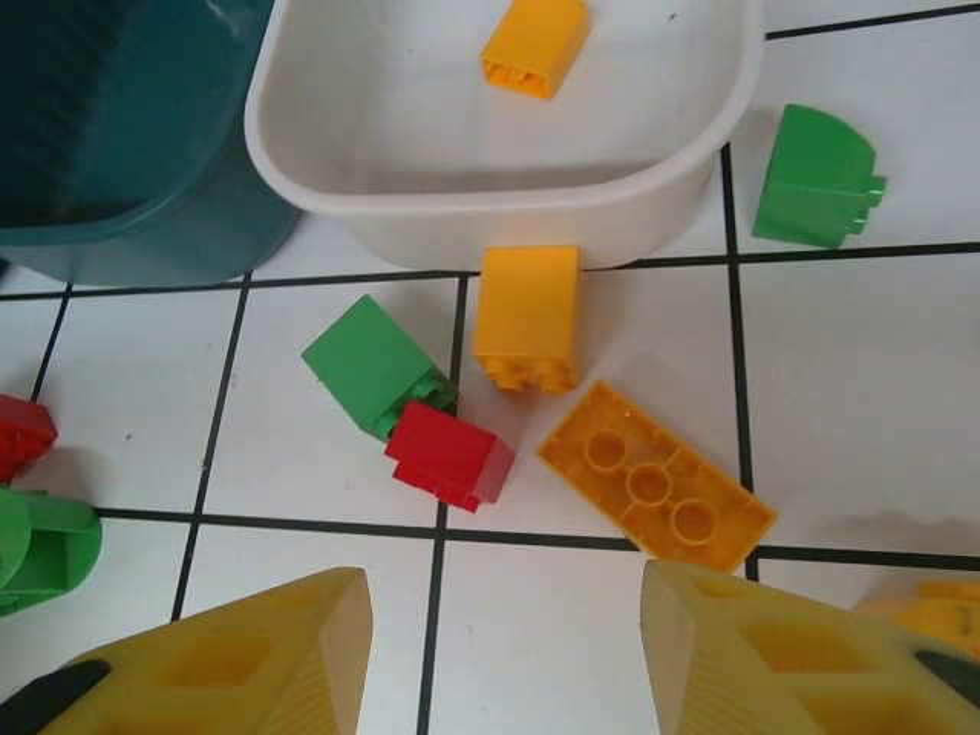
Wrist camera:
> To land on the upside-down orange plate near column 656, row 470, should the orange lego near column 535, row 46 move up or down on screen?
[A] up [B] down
B
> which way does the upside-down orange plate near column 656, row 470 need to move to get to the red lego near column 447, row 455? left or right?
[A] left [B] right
A
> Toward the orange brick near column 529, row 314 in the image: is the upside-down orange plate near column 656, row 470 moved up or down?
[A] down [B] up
B
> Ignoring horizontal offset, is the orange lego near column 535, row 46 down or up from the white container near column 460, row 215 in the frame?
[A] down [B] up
B
